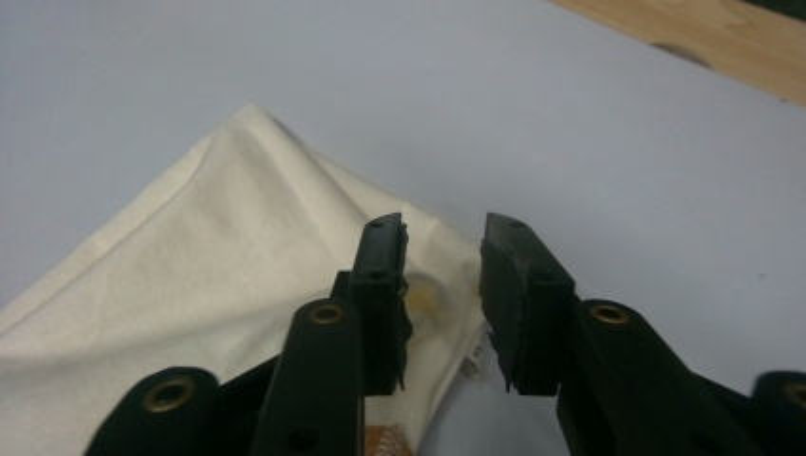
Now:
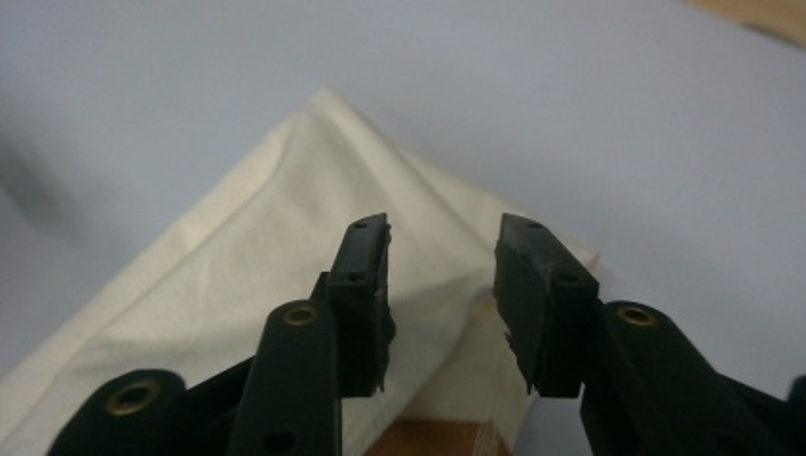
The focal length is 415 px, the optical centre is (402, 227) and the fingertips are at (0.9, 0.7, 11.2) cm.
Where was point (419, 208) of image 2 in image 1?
[333, 216]
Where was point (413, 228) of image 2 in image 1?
[325, 236]
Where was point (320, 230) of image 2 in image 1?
[229, 241]
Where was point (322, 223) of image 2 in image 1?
[231, 233]
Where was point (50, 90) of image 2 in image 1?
out of view
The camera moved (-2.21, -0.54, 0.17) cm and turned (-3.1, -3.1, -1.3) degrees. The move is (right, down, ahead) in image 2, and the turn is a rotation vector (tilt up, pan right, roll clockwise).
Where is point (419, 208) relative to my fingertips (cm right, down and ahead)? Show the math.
In image 1: (333, 216)
Lens distortion: small
With the camera's turn undone = (333, 216) rotated by (3.1, 3.1, 1.3) degrees = (356, 192)
Parallax in x = 356 - 419 = -63 px
Pixels from centre = 356 - 402 = -46 px
Depth = (focal length * move right - pixels from centre * move ahead) / parallax = (415 * (-2.21) - (-46) * 0.17) / (-63) = (-917.15 - (-7.82)) / (-63) = -909.33 / (-63) = 14.4 cm
Right of the camera = (x - centre x) * depth / focal length = (419 - 402) * 14.4 / 415 = 0.6 cm
Down from the camera = (y - centre y) * depth / focal length = (208 - 227) * 14.4 / 415 = -0.7 cm
From the fingertips = (right, down, depth) - fingertips = (0.6, -0.7, 14.4) - (0.9, 0.7, 11.2) = (-0.3, -1.4, 3.2) cm
Between the fingers? no
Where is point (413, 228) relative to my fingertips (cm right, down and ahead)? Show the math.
In image 1: (325, 236)
Lens distortion: small
With the camera's turn undone = (325, 236) rotated by (3.1, 3.1, 1.3) degrees = (348, 212)
Parallax in x = 348 - 413 = -65 px
Pixels from centre = 348 - 402 = -54 px
Depth = (focal length * move right - pixels from centre * move ahead) / parallax = (415 * (-2.21) - (-54) * 0.17) / (-65) = (-917.15 - (-9.18)) / (-65) = -907.97 / (-65) = 14.0 cm
Right of the camera = (x - centre x) * depth / focal length = (413 - 402) * 14.0 / 415 = 0.4 cm
Down from the camera = (y - centre y) * depth / focal length = (228 - 227) * 14.0 / 415 = 0.0 cm
From the fingertips = (right, down, depth) - fingertips = (0.4, 0.0, 14.0) - (0.9, 0.7, 11.2) = (-0.5, -0.7, 2.8) cm
Between the fingers? no
